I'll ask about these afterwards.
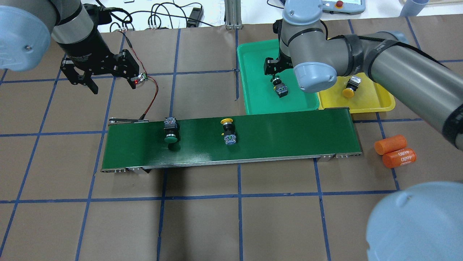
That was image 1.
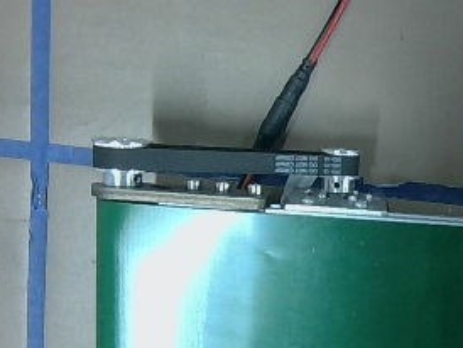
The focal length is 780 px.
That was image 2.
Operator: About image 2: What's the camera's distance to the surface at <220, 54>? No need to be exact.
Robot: 43 centimetres
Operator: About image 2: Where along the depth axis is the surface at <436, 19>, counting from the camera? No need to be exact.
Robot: 41 centimetres
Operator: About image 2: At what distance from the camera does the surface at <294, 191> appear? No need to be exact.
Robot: 40 centimetres
